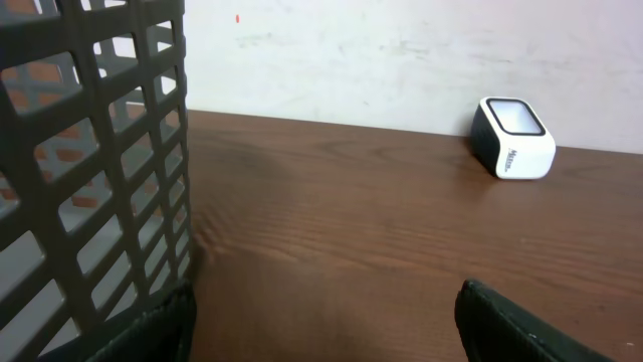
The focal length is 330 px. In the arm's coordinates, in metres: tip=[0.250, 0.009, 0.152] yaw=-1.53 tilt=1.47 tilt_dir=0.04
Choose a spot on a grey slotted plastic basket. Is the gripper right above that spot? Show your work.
Grey slotted plastic basket: pixel (78, 102)
Going straight down, the gripper lands: below the picture
Offset right in the picture: about -0.084 m
Offset up in the picture: about 0.041 m
Picture right, in the arm's axes = (cos(yaw), sin(yaw)) = (cos(-1.53), sin(-1.53)) = (0.041, -0.999)
Picture up, in the arm's axes = (-sin(yaw), cos(yaw)) = (0.999, 0.041)
Move = offset right * picture right + offset up * picture up = -0.084 * (0.041, -0.999) + 0.041 * (0.999, 0.041) = (0.038, 0.086) m
Target = tip + move = (0.250, 0.009) + (0.038, 0.086) = (0.288, 0.095) m
Length of the move = sqrt(0.038^2 + 0.086^2) = 0.094 m
Lined up (within 0.02 m)? 0.094 >= 0.02, so no
